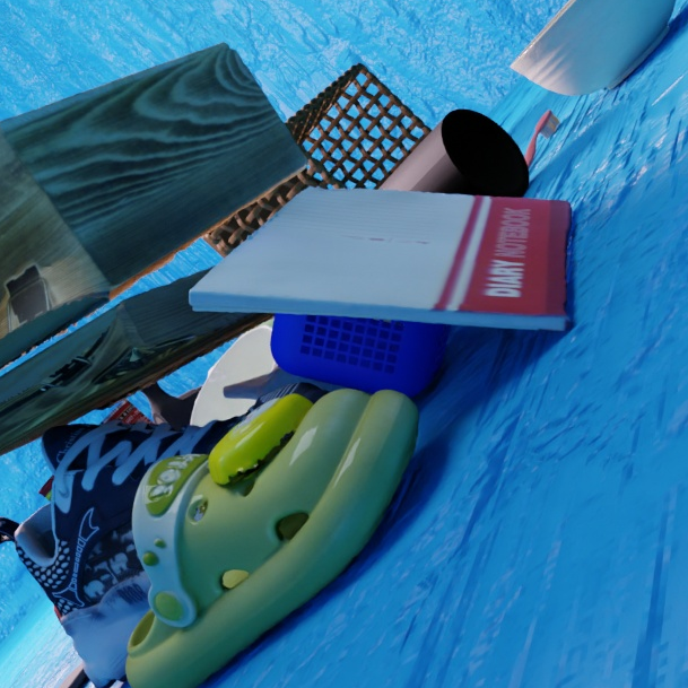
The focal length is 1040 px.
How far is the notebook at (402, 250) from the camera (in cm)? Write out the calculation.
Opposite edges: (188, 293), (568, 315)
Actual span: about 18.3 cm
Span in pixels = sqrt((568 - 188)^2 + (315 - 293)^2) = 381 px
Depth = focal length * actual span / span in pixels = 1040 * 18.3 / 381 = 50.0 cm
